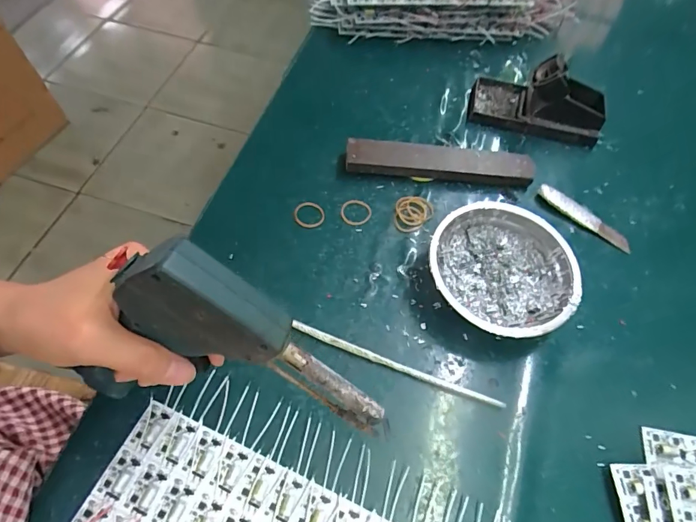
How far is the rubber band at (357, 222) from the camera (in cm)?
41.6
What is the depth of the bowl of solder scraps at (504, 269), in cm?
37.3
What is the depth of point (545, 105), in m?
0.447
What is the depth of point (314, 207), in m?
0.411
